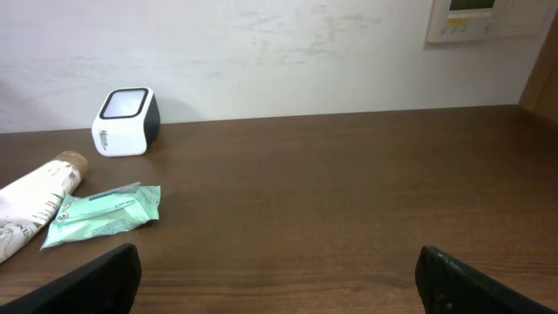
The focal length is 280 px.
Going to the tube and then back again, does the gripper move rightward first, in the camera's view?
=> no
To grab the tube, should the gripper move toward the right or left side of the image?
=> left
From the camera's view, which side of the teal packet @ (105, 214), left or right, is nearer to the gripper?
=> right
